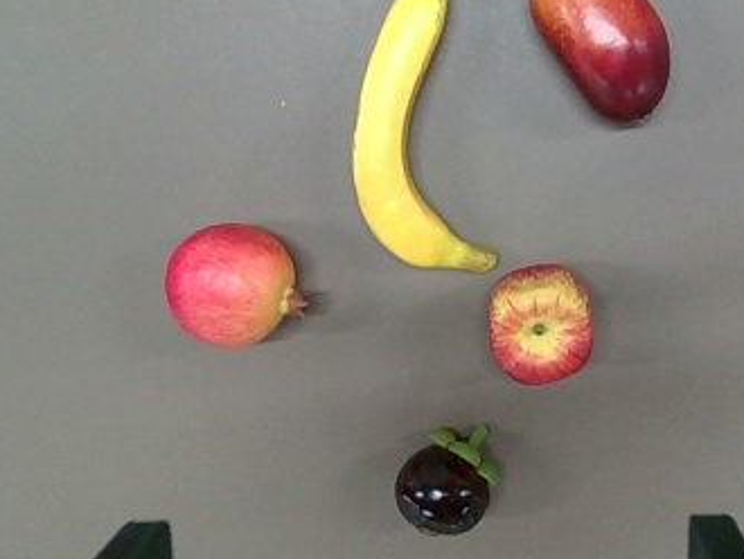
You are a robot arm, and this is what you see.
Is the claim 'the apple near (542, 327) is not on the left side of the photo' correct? yes
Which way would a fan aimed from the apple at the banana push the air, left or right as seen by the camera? left
